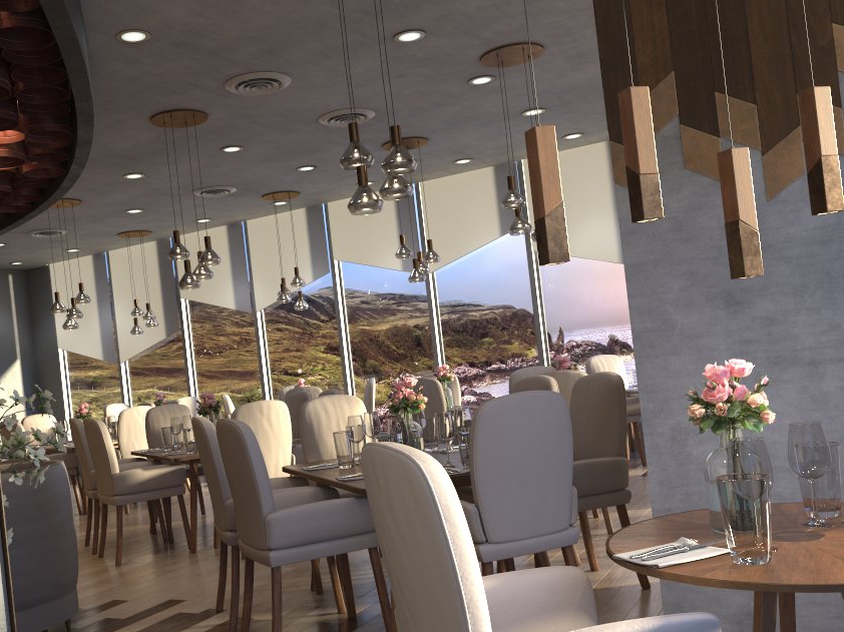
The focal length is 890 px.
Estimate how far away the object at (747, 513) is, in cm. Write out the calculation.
Endpoints: (742, 472), (748, 565)
Actual size ≈ 19.4 cm
Apparent size = √((748 − 742)² + (565 − 472)²) = 93 px
Depth = focal length × actual size ÷ apparent size = 890 × 19.4 ÷ 93 = 185.7 cm
